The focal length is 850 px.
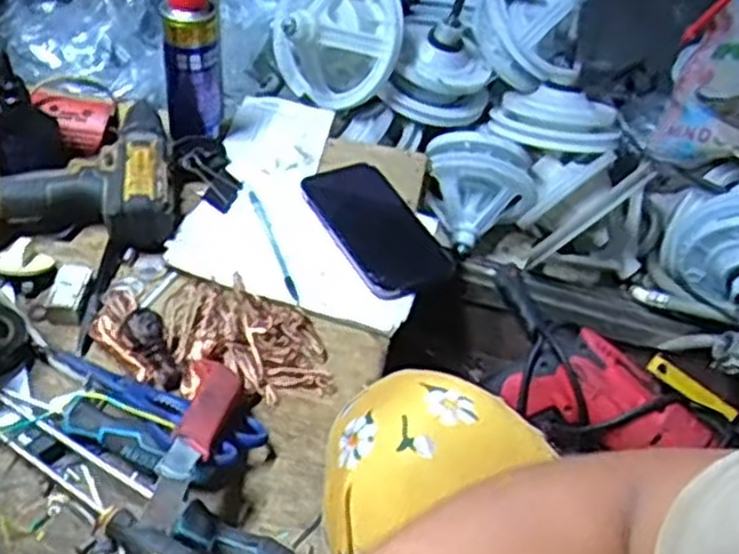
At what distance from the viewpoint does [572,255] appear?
0.96 m

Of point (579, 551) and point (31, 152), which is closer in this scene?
point (579, 551)

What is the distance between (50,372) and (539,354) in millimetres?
466

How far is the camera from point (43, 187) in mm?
714

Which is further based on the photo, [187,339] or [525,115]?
[525,115]

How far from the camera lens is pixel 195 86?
2.673 ft

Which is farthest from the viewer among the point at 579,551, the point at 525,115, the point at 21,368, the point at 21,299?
the point at 525,115

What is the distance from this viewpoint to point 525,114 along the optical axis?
37.77 inches

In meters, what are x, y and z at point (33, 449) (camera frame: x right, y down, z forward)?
(-0.233, 0.119, 0.570)

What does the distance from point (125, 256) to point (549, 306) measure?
0.48 metres

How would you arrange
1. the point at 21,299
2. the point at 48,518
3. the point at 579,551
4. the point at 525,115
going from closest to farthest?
1. the point at 579,551
2. the point at 48,518
3. the point at 21,299
4. the point at 525,115

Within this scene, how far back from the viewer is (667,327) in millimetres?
938

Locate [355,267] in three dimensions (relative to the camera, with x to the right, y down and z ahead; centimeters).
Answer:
(-1.2, -0.8, 73.8)

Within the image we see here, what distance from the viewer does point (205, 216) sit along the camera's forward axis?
2.504 ft

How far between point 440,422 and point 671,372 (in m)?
0.56

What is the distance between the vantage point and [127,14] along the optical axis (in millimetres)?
1039

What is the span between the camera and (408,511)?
0.41 m

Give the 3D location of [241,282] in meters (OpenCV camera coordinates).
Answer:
(-0.108, 0.005, 0.710)

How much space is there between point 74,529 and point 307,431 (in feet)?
0.58

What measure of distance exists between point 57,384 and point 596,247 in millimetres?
593

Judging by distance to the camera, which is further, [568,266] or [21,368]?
[568,266]

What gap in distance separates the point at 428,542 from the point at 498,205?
0.66 m

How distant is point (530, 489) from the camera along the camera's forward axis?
36.4cm
